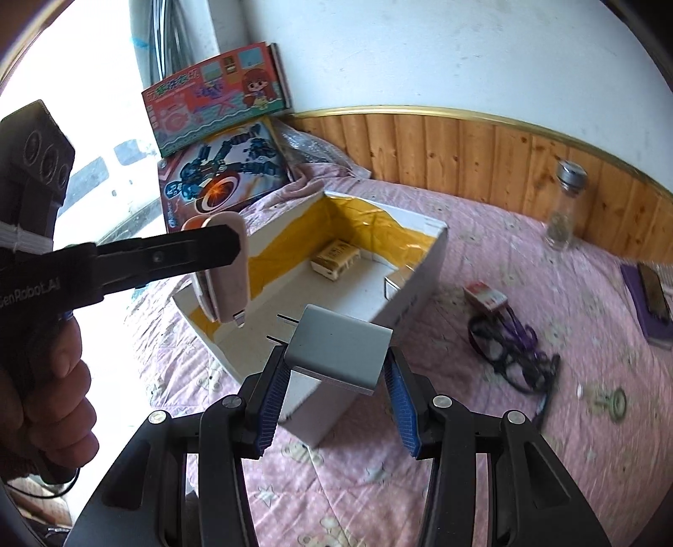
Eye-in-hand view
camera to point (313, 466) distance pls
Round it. 0.23 m
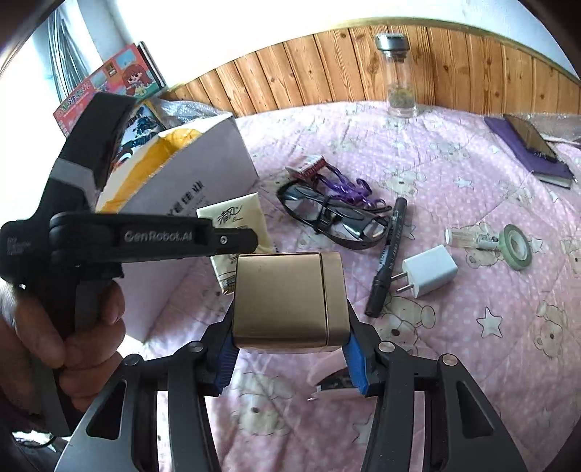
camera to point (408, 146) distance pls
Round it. 0.29 m
